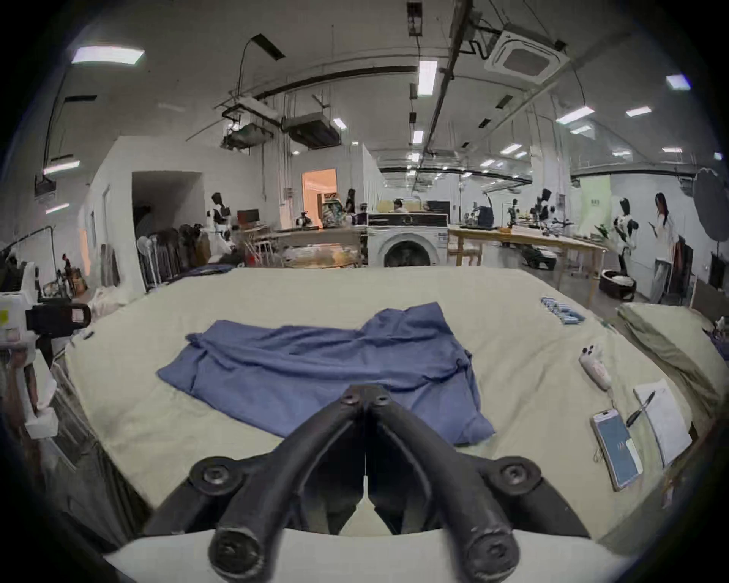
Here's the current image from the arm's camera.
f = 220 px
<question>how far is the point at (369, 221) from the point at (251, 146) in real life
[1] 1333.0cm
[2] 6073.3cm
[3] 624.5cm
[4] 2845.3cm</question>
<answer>3</answer>
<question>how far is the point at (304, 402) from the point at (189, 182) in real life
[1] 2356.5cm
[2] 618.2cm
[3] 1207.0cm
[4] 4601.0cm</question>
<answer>2</answer>
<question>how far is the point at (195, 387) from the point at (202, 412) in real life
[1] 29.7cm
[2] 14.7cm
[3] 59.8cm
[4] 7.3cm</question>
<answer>4</answer>
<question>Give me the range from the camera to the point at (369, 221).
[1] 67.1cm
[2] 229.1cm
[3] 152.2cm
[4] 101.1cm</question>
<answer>3</answer>
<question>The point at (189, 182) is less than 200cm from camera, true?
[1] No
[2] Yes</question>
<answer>1</answer>
